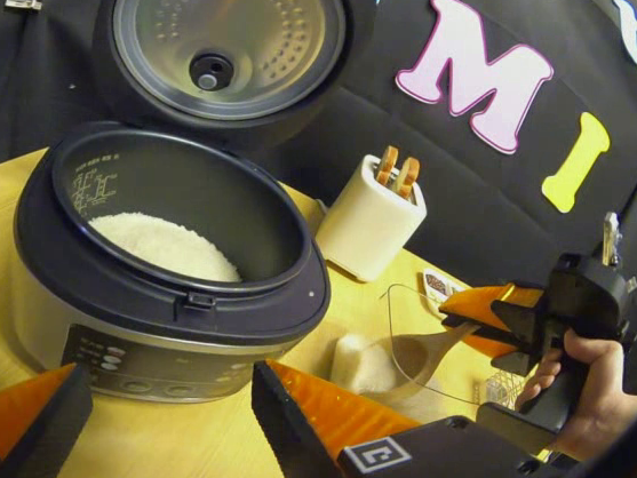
Is pixel (161,7) more distant from the camera than 6.7 inches?
A) No B) Yes
B
Can you tell how far pixel (230,389) is from the camera?
A) 6.2 inches B) 9.1 inches
B
Using depth, how far is pixel (230,389) from pixel (21,223)?
A) 3.5 inches B) 7.3 inches
B
i need the depth for pixel (28,373)
A) 14.8 inches B) 7.8 inches
B
What's the range from the camera to pixel (238,175)?
A) 13.3 inches B) 22.5 inches C) 38.1 inches
A
Can you tell me which is farther away, pixel (221,261) or pixel (21,223)?
A) pixel (21,223) B) pixel (221,261)
B
